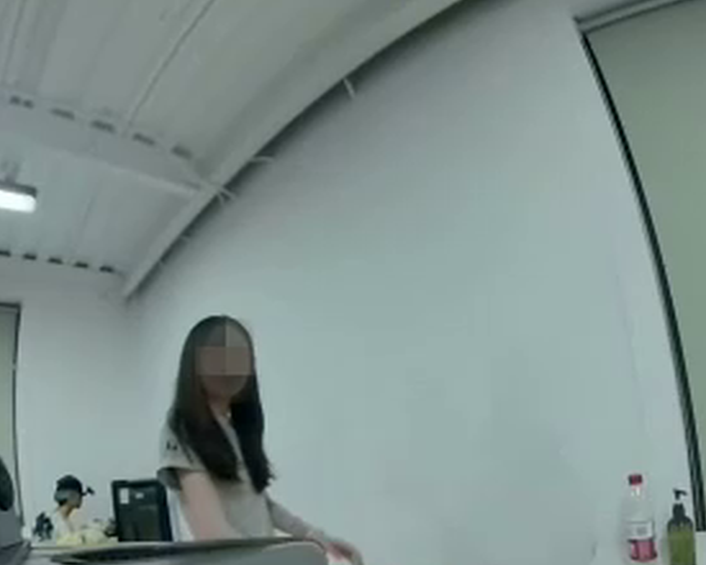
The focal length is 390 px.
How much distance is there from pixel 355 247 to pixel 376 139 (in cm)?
49.7

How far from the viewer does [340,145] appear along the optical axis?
1.951 m

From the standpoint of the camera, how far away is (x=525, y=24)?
52.30 inches

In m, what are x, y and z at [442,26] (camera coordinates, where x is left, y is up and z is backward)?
(-0.331, 1.163, -1.653)

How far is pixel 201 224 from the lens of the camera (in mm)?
3082

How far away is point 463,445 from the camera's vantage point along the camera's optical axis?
109.9cm

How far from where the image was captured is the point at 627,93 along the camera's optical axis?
3.646 feet

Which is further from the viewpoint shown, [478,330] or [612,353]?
[478,330]

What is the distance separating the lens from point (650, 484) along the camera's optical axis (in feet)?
2.170

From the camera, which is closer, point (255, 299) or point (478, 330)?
point (478, 330)

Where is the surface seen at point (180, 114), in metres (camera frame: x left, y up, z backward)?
(1.003, 0.972, -2.287)

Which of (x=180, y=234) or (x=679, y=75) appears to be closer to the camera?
(x=679, y=75)

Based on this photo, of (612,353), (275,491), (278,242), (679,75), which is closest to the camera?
(612,353)

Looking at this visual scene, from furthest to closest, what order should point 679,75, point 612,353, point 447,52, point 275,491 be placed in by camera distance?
point 275,491, point 447,52, point 679,75, point 612,353

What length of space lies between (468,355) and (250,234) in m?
1.668

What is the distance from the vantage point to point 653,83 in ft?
3.449

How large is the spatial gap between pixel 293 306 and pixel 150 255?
6.848 ft

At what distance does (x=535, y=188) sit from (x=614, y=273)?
1.251 feet

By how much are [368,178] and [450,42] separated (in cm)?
68.4

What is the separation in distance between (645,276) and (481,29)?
1.244 metres

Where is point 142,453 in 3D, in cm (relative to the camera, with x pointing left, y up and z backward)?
(209.2, -149.0, -347.6)

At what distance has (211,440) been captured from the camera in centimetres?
91.0

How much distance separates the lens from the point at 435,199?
141.7 centimetres
